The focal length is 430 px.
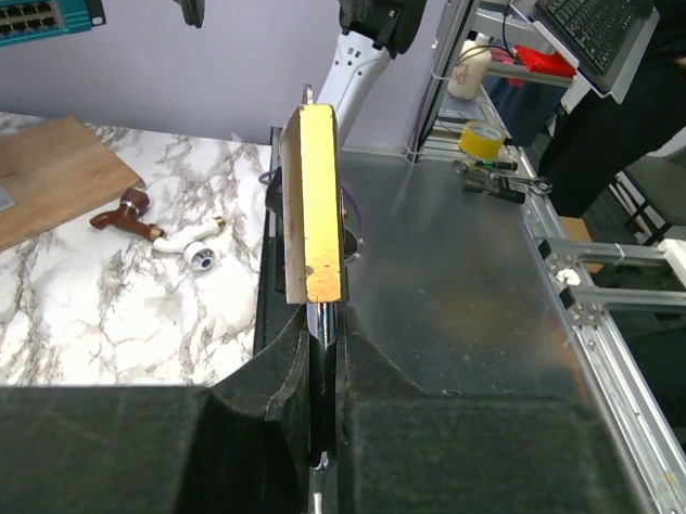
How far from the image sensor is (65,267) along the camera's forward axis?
23.48 inches

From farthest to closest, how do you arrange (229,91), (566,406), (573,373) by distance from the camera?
(229,91), (573,373), (566,406)

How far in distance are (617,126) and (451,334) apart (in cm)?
110.8

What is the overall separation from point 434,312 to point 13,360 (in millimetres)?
563

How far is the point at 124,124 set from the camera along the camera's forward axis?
834mm

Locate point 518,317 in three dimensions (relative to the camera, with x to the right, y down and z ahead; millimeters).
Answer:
(289, 99, 694)

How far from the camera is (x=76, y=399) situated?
35 millimetres

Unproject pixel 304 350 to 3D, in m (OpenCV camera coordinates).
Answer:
(-0.009, 0.022, 0.102)

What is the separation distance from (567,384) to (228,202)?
2.023 feet

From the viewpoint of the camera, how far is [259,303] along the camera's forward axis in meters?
0.620

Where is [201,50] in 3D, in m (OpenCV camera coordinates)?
(-0.247, -0.360, 0.742)

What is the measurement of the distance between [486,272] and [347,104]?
0.386 meters

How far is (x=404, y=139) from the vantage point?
909 millimetres

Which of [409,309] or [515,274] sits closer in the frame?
[409,309]

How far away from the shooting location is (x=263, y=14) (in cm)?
70.8

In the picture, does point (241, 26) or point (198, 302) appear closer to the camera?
point (198, 302)

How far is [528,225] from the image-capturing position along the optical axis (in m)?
0.844

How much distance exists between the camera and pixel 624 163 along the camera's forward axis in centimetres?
141.3

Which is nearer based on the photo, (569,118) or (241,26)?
(241,26)

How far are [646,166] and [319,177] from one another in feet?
7.361

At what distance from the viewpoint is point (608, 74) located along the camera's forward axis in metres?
0.545

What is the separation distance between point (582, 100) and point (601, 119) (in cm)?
12.1

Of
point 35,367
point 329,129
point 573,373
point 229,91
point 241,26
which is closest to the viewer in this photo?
point 329,129
